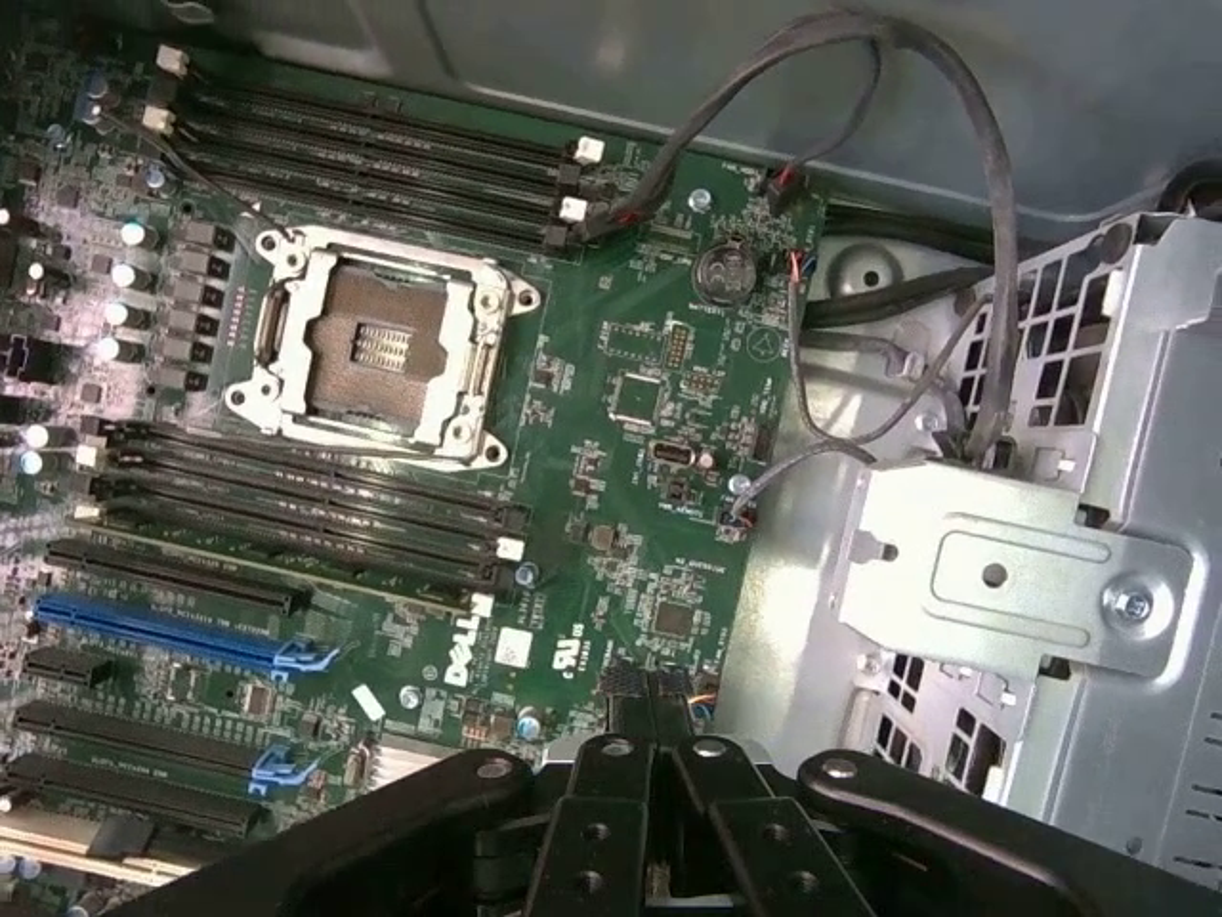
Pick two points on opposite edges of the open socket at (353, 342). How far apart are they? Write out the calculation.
Real span ≈ 8.4 cm
Endpoints: (261, 322), (492, 372)
Apparent span = sqrt((492 - 261)^2 + (372 - 322)^2) = 236 px
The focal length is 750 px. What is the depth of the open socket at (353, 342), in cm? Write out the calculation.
Distance = focal length * real span / apparent span = 750 * 8.4 / 236 = 26.7 cm
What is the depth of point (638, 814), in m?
0.087
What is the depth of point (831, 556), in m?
0.285
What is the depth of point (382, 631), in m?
0.272
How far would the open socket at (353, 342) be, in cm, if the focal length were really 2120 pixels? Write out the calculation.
Distance = focal length * real span / apparent span = 2120 * 8.4 / 236 = 75.5 cm
